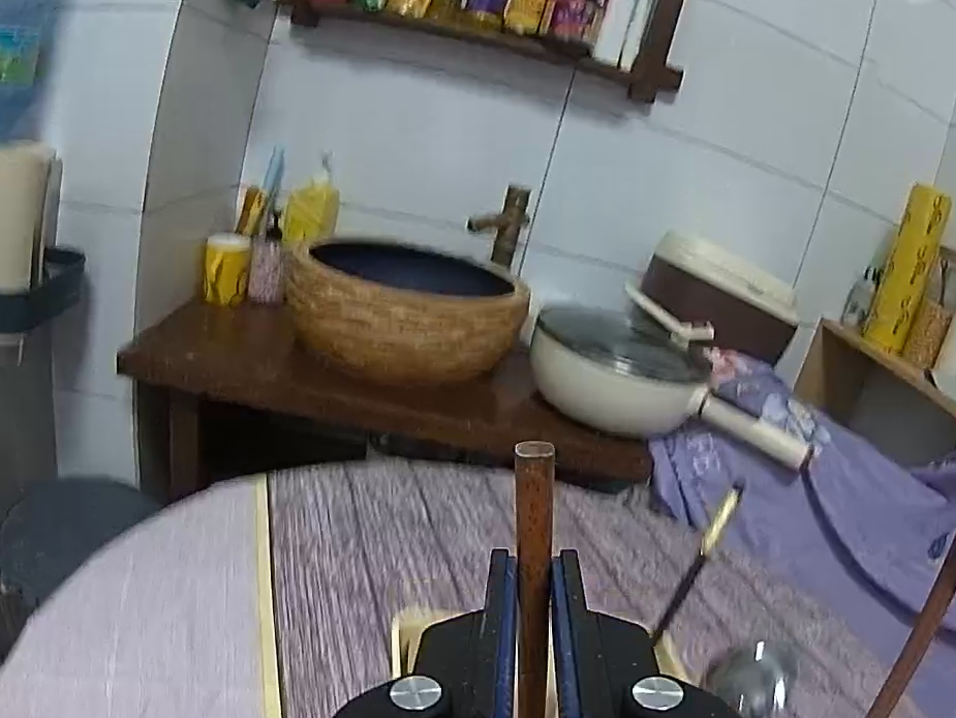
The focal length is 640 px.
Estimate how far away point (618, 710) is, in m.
0.076
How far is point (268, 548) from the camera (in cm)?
50.0
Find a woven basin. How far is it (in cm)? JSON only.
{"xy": [406, 306], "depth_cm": 81.1}
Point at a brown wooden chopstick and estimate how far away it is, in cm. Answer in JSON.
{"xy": [532, 524], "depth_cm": 11.7}
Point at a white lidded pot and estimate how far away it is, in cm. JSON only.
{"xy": [623, 368], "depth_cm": 86.2}
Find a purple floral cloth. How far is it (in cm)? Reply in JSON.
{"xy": [892, 524], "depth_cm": 82.3}
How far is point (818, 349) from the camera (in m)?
1.352
